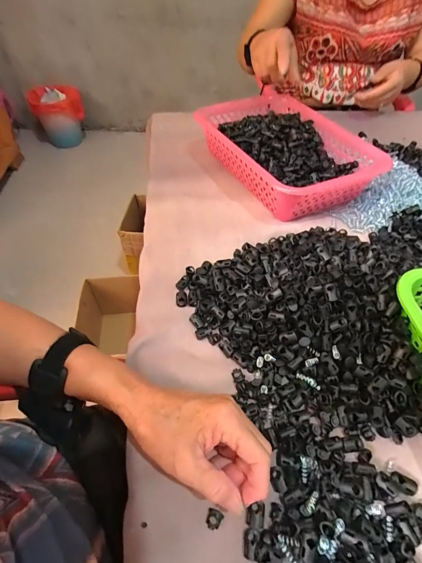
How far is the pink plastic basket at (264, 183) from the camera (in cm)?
54.3
